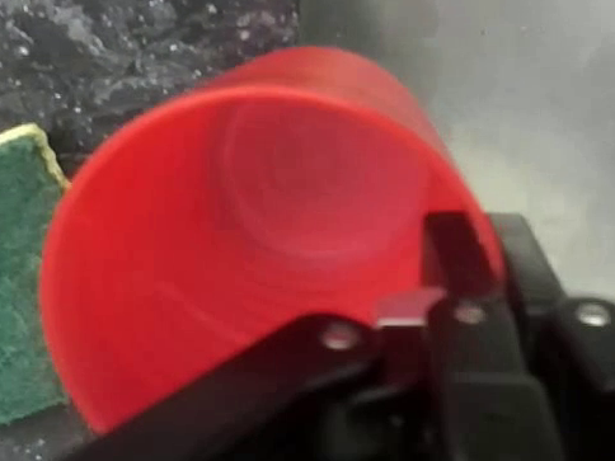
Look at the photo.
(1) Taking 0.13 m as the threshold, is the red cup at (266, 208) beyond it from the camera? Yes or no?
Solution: yes
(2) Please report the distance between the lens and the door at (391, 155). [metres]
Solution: can't see any door
